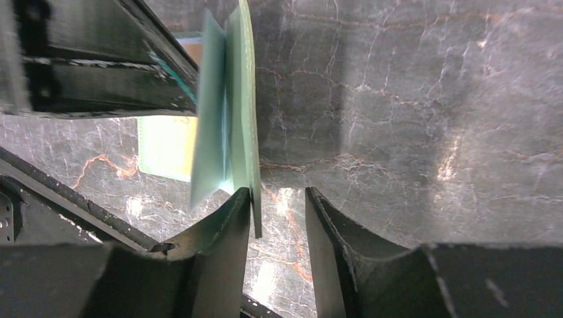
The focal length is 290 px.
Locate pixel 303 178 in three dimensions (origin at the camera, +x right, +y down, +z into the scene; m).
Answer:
(0.014, 0.011, 0.176)

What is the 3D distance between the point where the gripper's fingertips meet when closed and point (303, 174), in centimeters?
3.1

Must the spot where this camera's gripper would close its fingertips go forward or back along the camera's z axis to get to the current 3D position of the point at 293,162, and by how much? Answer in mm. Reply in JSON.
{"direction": "forward", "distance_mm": 27}

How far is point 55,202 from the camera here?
0.310m

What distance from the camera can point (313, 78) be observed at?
0.163 meters

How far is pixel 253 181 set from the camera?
0.137m

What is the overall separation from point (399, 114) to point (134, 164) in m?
0.207

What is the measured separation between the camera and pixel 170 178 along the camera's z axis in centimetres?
22.4

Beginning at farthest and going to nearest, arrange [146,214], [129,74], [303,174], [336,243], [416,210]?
[146,214] → [303,174] → [416,210] → [129,74] → [336,243]

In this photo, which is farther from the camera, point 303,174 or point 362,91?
point 303,174

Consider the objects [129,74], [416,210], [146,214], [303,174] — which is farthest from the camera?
[146,214]

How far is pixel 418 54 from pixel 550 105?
0.058m

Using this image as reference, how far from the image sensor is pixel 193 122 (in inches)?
7.59

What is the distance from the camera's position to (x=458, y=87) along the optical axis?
13.5 centimetres

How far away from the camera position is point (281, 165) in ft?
0.594

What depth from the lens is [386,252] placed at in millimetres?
68

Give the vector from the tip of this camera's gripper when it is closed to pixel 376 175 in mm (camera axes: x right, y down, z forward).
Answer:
(54, -8, 8)

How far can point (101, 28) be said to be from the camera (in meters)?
0.118

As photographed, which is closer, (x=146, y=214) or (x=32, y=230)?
(x=146, y=214)

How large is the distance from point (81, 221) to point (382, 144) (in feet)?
0.983

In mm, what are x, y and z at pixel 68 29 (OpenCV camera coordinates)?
(-85, -52, 113)

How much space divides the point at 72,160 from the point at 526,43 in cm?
34.7

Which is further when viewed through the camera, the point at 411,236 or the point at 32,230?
the point at 32,230

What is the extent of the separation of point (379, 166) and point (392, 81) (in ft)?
0.147

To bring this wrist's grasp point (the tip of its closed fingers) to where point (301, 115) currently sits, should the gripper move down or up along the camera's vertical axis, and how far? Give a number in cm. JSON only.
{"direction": "up", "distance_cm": 4.3}

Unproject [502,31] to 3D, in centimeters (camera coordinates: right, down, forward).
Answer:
(9.7, -5.6, 12.4)

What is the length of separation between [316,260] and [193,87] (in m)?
0.102
